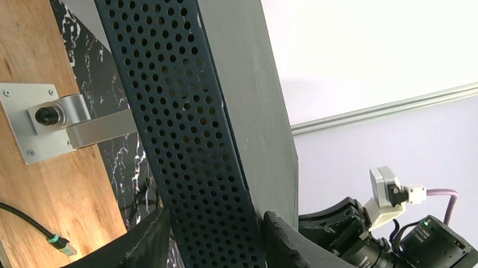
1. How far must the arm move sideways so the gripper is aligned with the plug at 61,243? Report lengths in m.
left 0.204
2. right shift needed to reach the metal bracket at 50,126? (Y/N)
N
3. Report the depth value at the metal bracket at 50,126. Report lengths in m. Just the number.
0.394
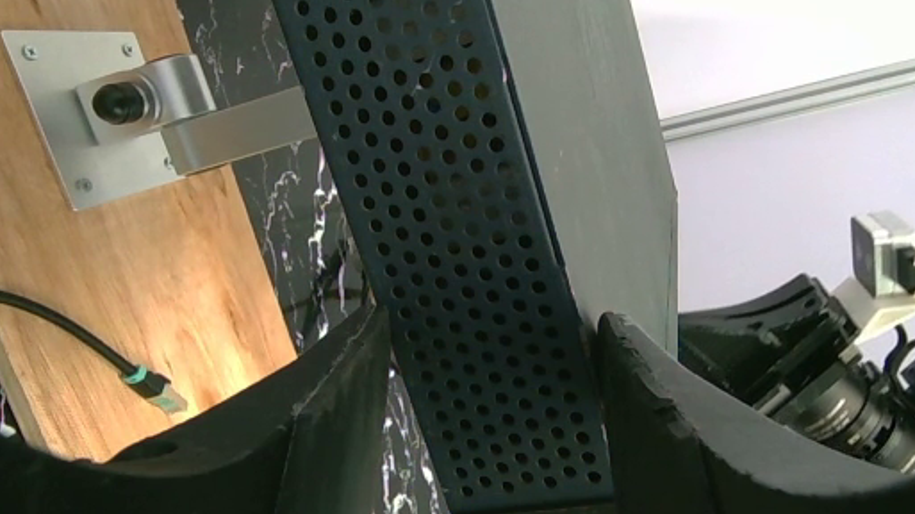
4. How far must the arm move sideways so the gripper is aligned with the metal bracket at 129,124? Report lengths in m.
left 0.214
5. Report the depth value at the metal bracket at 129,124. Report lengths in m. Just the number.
0.393
